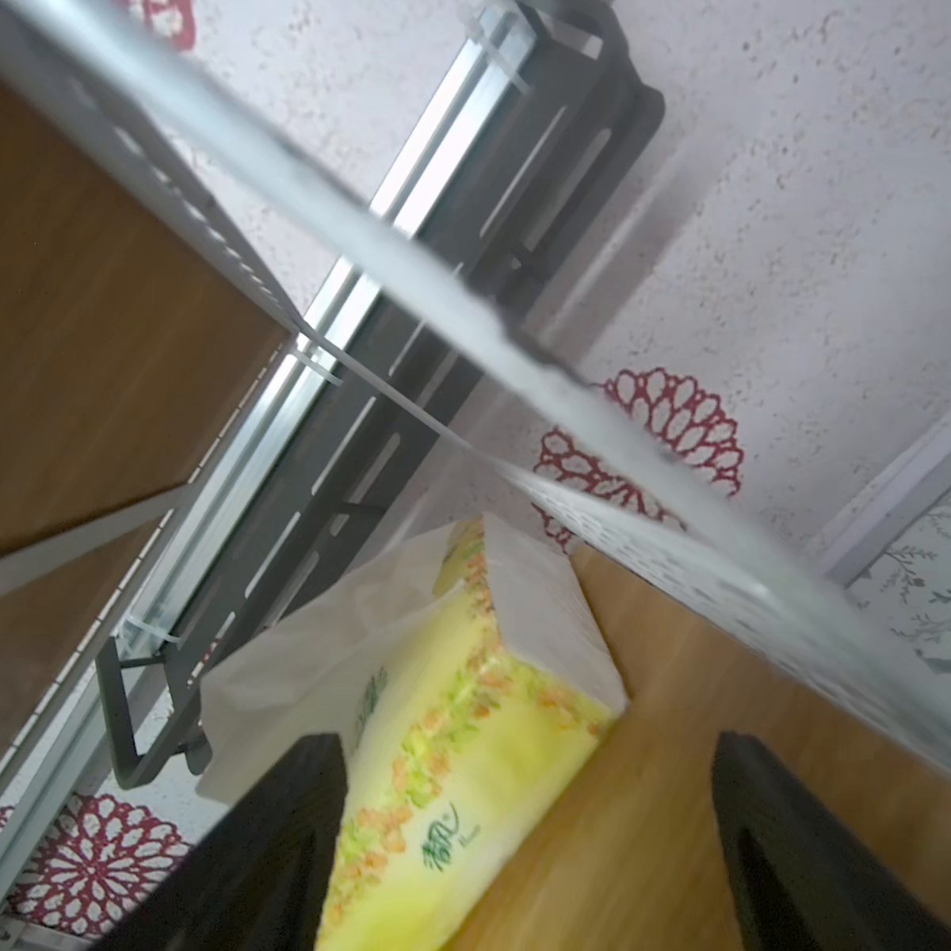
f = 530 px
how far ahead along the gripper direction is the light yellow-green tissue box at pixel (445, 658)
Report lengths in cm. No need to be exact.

Around 6 cm to go.

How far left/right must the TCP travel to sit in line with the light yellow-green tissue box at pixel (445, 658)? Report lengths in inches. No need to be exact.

1 in to the left, roughly.

